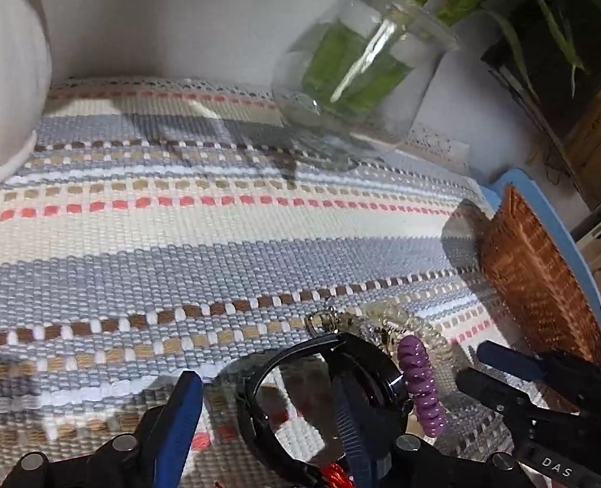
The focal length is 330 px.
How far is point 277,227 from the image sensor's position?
20.1 cm

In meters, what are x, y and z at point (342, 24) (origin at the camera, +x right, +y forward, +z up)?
(0.035, 0.205, 0.166)

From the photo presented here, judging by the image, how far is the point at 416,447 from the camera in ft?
0.225

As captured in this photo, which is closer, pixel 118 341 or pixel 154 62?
pixel 118 341

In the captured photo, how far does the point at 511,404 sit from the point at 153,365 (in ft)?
0.672

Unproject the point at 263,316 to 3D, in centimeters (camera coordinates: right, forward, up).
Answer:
(-1.8, 15.9, -3.5)

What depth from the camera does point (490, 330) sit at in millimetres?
259

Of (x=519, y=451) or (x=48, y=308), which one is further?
(x=519, y=451)

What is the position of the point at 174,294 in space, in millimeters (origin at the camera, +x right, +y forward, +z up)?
(-58, 142, -22)

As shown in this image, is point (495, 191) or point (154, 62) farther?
point (495, 191)

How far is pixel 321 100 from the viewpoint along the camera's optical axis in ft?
0.799

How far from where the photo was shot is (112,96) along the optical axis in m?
0.210

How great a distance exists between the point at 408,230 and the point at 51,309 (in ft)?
0.876

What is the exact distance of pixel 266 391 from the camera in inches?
5.33

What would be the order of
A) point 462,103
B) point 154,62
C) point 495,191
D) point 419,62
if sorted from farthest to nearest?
point 495,191, point 462,103, point 154,62, point 419,62

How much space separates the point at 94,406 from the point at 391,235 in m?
0.234

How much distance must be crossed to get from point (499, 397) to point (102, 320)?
22.7 centimetres

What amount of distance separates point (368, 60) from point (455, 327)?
213mm

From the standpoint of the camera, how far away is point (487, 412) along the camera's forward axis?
198mm

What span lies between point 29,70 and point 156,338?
0.484 ft

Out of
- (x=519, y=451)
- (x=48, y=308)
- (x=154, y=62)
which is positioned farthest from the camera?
(x=154, y=62)

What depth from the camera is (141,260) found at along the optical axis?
145 mm

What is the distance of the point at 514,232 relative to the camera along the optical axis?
0.251m
